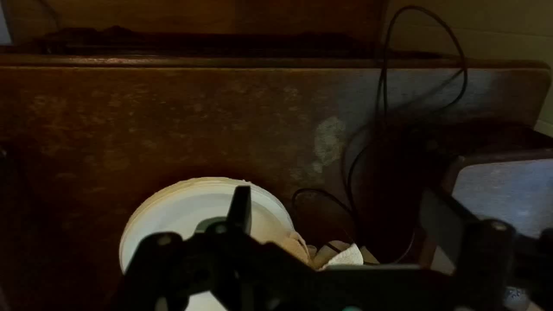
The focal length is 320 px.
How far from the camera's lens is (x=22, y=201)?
0.416 meters

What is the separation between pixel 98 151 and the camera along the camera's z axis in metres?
0.415

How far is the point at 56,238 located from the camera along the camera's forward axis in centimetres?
46.1

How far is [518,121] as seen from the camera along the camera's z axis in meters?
0.515

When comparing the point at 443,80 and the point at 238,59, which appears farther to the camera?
the point at 443,80

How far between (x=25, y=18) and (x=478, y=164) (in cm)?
123.6

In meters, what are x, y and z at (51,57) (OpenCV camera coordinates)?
(-0.265, -0.117, 0.370)

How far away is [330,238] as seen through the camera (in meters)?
0.555

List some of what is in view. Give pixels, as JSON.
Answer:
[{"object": "thin black cable", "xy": [349, 187]}]

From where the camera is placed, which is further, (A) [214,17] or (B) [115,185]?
(A) [214,17]

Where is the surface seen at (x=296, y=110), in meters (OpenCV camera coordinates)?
(0.026, -0.065, 0.441)

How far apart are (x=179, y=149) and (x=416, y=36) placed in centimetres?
70.5

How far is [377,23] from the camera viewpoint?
113.8 centimetres

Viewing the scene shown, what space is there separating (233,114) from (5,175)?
11.29 inches

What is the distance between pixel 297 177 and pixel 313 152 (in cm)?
4.7

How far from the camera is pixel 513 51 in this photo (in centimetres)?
56.1

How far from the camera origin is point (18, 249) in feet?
1.372

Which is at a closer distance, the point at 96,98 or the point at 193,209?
the point at 96,98
